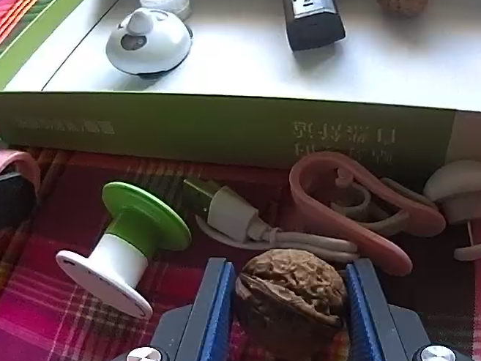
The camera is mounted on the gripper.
For someone standing in front of the camera and facing it, is the white round gadget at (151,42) to their left or right?
=> Right.
If you edit the photo so the white round gadget and the walnut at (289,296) trade places, would the white round gadget then be on the right or left of the walnut?
=> Right.
